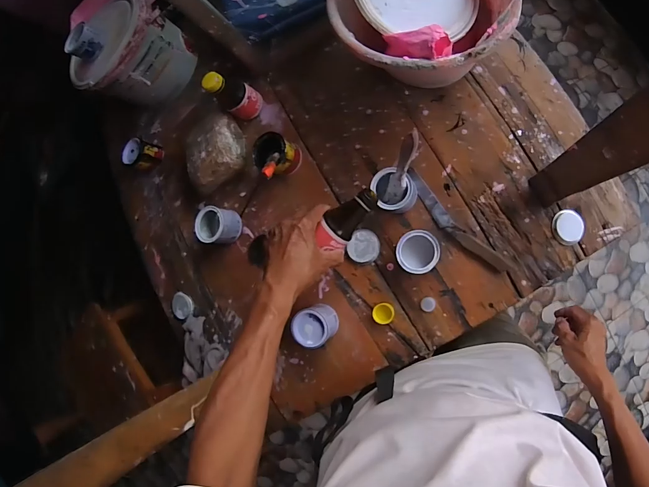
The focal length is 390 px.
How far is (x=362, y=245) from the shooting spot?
1.860 ft

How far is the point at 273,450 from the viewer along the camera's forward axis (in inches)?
55.69

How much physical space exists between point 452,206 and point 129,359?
0.74m

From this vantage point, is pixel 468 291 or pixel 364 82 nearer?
pixel 468 291

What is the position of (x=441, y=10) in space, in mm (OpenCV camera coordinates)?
(135, -320, 433)

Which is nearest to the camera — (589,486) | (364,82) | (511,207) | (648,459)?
(589,486)

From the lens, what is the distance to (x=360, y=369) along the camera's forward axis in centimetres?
56.8

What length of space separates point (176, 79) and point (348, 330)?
58.4 cm

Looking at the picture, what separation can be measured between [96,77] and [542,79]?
0.72 metres

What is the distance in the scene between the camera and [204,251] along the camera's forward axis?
662 mm

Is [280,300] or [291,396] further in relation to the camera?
[291,396]

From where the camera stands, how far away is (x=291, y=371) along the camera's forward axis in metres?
0.61

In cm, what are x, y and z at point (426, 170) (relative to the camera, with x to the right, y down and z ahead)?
(14.7, -11.0, 54.9)

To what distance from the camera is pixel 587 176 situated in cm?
30.3

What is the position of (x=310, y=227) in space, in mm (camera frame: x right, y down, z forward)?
(-16, -19, 452)

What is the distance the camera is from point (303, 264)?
16.97 inches

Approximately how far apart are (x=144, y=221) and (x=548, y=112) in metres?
0.75

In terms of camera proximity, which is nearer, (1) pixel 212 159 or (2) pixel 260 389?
(2) pixel 260 389

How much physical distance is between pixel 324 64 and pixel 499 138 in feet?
1.03

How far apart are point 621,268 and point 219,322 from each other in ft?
4.10

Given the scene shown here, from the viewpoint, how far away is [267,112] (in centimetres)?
64.0

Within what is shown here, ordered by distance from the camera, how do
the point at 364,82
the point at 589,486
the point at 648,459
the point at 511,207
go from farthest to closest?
the point at 364,82 → the point at 511,207 → the point at 648,459 → the point at 589,486

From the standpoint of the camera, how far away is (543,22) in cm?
112.6
